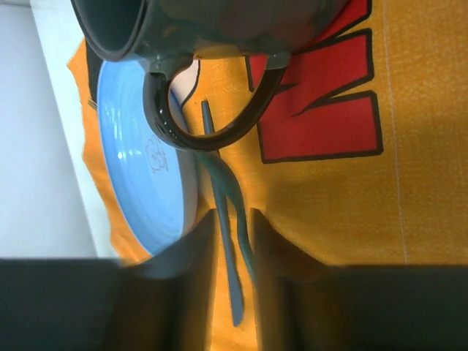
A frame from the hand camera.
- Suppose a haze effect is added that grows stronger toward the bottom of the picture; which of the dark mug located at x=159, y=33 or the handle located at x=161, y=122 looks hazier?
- the handle
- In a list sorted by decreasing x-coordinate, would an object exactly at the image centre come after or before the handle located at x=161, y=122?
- before
